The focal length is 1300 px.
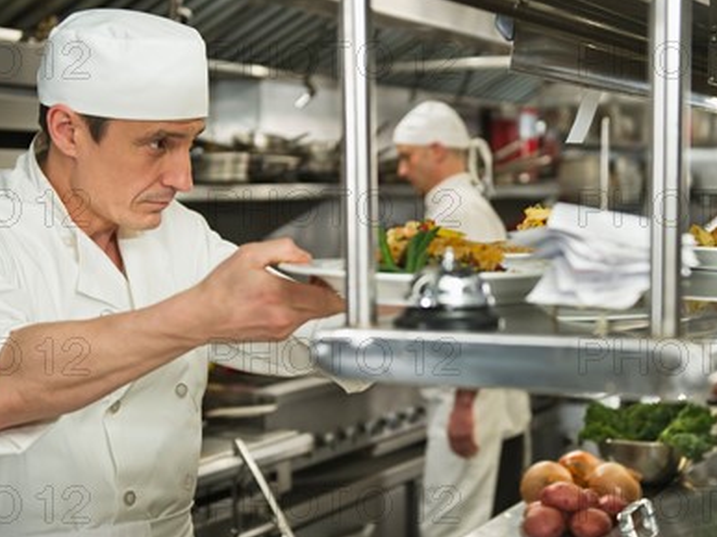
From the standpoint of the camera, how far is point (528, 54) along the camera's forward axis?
215cm

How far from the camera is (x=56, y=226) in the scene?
2.44m

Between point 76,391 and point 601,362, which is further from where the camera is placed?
point 76,391

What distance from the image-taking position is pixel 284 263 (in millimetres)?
1575

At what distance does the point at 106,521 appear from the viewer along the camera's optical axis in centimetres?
247

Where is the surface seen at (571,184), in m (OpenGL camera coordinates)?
(1.45, 0.57, -8.78)

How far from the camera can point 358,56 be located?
1.28m

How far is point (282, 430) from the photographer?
446 centimetres

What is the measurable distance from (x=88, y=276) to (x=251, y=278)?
92 cm

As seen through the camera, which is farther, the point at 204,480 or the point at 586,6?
the point at 204,480

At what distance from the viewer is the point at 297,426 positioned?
465 cm

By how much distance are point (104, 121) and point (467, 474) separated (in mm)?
3297

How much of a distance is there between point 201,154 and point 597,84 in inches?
102

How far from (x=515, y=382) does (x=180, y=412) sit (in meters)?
1.50

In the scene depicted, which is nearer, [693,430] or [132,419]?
[132,419]

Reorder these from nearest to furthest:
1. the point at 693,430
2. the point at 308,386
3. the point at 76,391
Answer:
the point at 76,391, the point at 693,430, the point at 308,386

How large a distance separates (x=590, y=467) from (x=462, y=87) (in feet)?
14.4

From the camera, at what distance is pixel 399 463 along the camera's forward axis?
16.9ft

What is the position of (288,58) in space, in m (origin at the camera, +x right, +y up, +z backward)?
(-0.30, 0.89, -5.47)

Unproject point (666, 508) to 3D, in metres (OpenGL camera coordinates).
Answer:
(0.74, -0.57, -3.09)

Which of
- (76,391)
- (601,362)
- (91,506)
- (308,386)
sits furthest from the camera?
(308,386)

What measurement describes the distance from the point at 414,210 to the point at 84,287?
4641 millimetres

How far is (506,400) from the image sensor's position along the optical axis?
18.1ft
